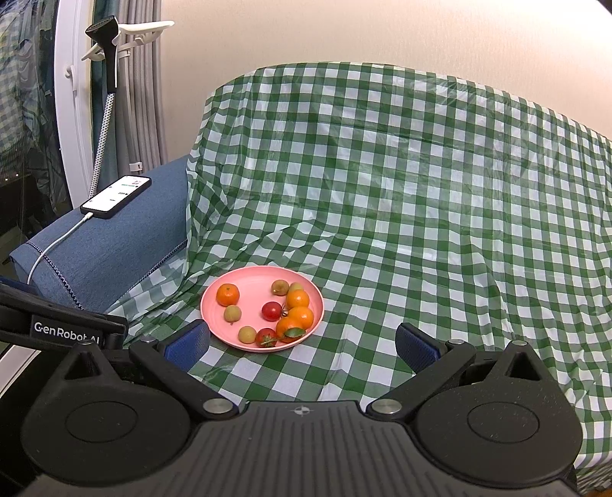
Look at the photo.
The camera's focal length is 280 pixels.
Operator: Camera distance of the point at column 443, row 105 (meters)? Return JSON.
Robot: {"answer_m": 0.614}
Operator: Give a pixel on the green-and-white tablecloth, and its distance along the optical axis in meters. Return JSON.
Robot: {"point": [402, 191], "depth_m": 0.675}
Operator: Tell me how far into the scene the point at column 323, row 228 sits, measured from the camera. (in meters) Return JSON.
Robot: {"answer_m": 0.691}
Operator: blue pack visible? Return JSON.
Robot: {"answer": false}
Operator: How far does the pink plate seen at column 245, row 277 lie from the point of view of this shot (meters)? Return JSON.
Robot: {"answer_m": 0.512}
